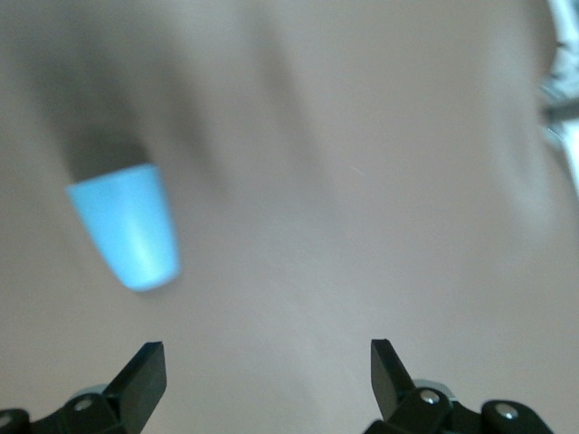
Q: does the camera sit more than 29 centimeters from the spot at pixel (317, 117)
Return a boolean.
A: true
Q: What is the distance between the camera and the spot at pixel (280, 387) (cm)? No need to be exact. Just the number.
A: 41
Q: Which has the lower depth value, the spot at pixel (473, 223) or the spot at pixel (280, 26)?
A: spot at pixel (280, 26)
